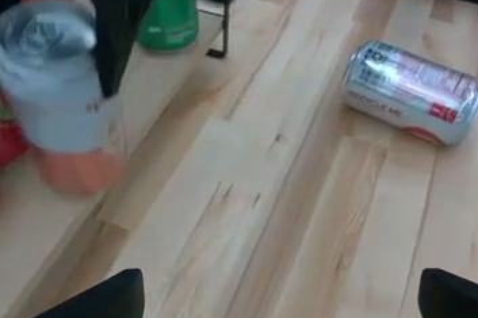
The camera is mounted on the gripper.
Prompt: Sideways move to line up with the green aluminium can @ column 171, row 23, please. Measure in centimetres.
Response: Left: 8cm.

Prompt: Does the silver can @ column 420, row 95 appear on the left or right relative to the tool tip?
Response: Right.

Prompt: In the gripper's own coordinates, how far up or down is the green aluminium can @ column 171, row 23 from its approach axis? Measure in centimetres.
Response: Up: 8cm.

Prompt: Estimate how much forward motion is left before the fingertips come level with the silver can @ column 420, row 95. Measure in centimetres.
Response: 31cm.

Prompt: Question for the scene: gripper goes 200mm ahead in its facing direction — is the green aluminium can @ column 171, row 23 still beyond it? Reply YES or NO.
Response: YES.

